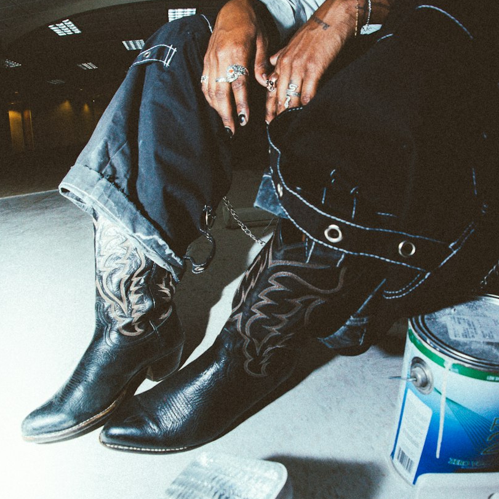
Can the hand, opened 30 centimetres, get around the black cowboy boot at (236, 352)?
yes

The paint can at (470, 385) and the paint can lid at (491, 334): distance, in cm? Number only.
7.7

